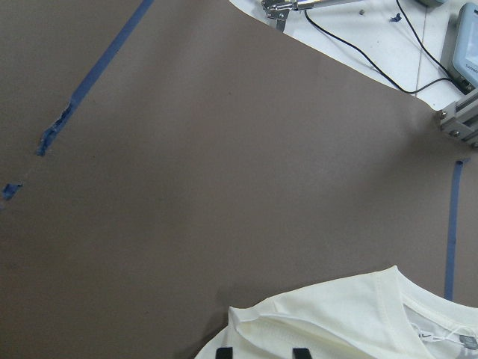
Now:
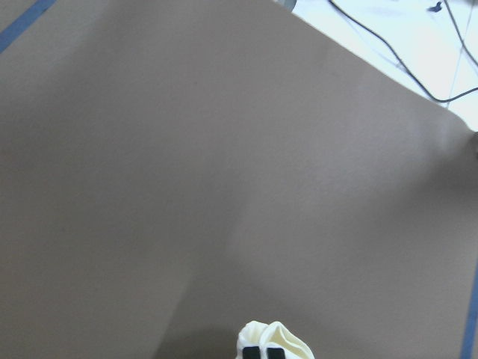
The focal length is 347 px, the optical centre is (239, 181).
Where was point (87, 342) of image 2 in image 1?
[190, 272]
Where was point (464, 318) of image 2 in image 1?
[445, 243]
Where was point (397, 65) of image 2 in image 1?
[371, 67]
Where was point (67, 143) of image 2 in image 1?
[153, 143]
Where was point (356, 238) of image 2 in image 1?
[360, 193]
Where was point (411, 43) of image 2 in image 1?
[380, 49]
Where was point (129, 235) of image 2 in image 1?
[205, 201]
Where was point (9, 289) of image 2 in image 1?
[134, 241]
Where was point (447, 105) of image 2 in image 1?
[415, 95]
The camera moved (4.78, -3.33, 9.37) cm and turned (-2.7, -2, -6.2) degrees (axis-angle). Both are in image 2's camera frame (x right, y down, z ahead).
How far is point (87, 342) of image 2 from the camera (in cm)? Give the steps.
Match in image 1: (190, 272)
Lens distortion: small
Corrected for the turn = (190, 272) rotated by (2.7, 2, 6.2) degrees = (194, 249)
Disparity in x = 194 - 87 = 107 px
Pixels from centre = 194 - 239 = -45 px
Depth = (focal length × move right - pixels from centre × move ahead) / disparity = (347 × 4.78 - (-45) × 9.37) / 107 = (1658.66 - (-421.65)) / 107 = 2080.31 / 107 = 19.4 cm
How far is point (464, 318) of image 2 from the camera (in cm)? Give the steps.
Match in image 1: (445, 243)
Lens distortion: small
Corrected for the turn = (445, 243) rotated by (2.7, 2, 6.2) degrees = (453, 250)
Disparity in y = 250 - 318 = -68 px
Pixels from centre = 250 - 181 = 69 px
Depth = (focal length × move down - pixels from centre × move ahead) / disparity = (347 × (-3.33) - 69 × 9.37) / (-68) = (-1155.51 - 646.53) / (-68) = -1802.04 / (-68) = 26.5 cm
